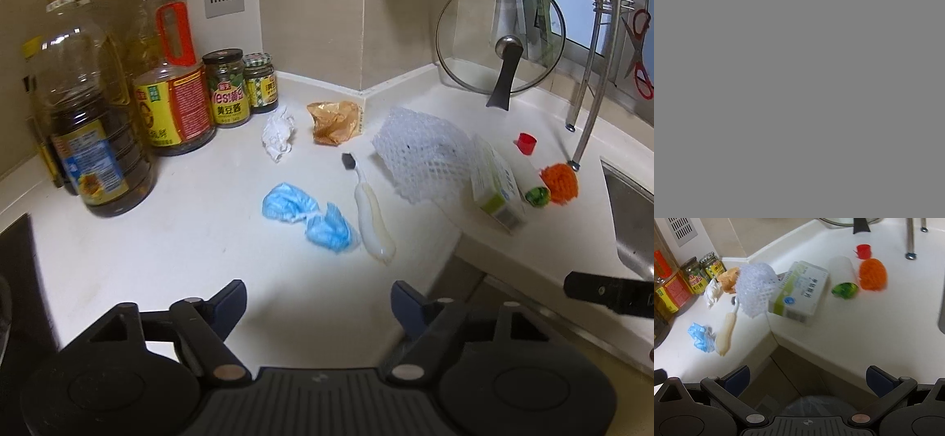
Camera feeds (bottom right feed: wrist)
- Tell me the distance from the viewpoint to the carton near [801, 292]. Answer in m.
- 0.289 metres
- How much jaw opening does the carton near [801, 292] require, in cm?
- 6.8 centimetres
